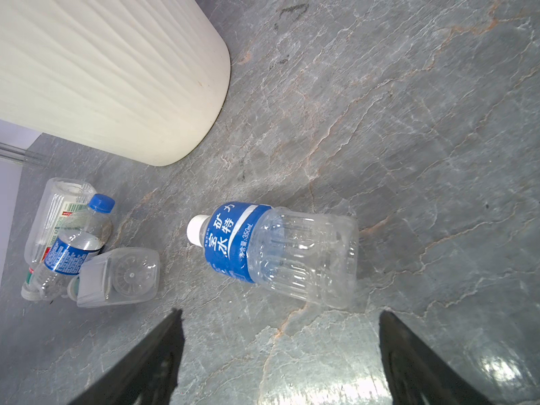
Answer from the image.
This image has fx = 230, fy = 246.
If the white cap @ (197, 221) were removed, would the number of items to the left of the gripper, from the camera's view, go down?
yes

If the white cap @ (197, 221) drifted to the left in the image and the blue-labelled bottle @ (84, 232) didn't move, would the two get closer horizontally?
yes

